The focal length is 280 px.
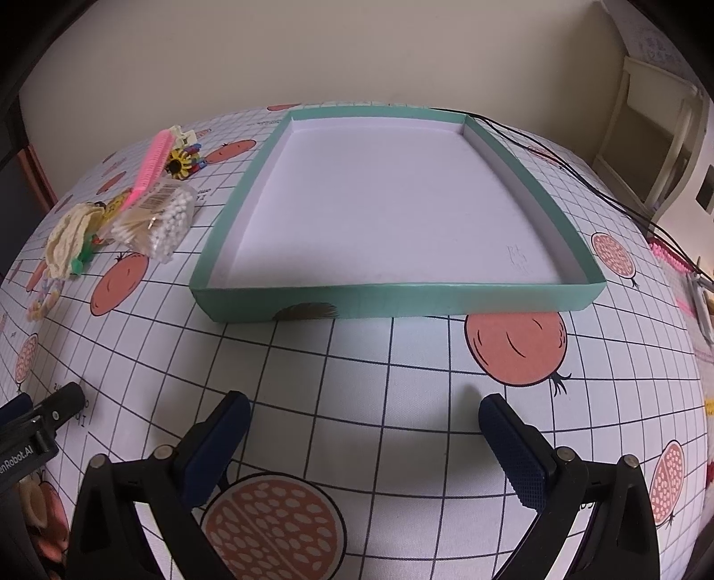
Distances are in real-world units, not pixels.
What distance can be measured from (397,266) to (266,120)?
0.375 metres

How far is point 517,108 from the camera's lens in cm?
35.6

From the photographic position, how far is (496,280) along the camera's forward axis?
151mm

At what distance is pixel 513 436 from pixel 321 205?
7.23 inches

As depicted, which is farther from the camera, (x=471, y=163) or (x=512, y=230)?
(x=471, y=163)

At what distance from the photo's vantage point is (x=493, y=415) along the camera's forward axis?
0.299 feet

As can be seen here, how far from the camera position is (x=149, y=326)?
13.4cm

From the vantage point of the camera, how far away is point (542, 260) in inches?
6.41

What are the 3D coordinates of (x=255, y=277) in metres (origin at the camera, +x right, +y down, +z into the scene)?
(-0.062, -0.022, 0.151)

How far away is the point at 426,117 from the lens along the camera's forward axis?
27.8cm

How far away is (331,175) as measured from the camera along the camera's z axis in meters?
0.213

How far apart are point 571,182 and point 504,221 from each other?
206 mm

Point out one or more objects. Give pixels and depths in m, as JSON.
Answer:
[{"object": "teal tray", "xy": [402, 301], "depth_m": 0.125}]

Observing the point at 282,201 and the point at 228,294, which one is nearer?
the point at 228,294

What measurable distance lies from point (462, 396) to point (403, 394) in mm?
28

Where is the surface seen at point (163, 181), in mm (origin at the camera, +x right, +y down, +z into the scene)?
(-170, -114, 169)

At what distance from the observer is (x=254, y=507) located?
3.44 inches

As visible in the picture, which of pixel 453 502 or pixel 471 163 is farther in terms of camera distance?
pixel 471 163
